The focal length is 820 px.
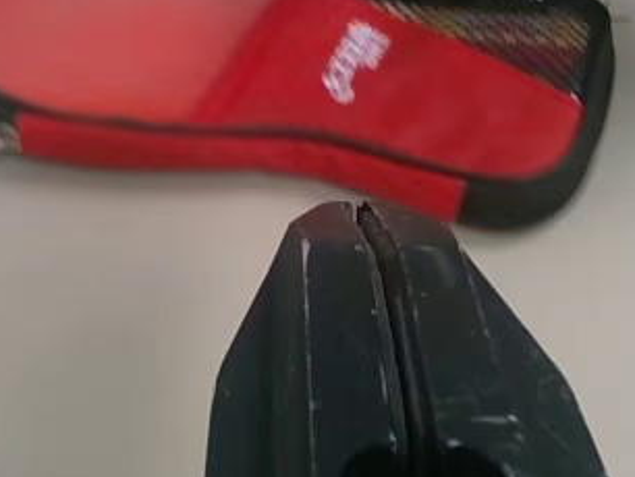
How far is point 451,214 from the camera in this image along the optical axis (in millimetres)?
276

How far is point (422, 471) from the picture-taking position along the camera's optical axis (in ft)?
0.208

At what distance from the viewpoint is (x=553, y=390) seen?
0.068 m

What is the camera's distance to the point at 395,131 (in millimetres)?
281

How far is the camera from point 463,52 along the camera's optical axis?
0.301 meters

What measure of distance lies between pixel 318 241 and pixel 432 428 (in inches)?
0.93

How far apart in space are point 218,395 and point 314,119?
22.0cm

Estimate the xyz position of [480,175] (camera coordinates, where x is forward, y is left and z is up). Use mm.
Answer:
(271, -54, 21)

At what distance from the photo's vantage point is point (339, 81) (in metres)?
0.292

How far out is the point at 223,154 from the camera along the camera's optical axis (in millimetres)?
280

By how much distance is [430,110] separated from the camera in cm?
28.7

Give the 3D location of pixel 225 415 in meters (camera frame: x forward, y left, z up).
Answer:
(0.068, 0.008, -0.014)

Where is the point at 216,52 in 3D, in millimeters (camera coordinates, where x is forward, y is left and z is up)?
(313, 40, 73)

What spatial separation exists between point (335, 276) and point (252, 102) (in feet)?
0.729

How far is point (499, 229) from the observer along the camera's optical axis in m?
0.284
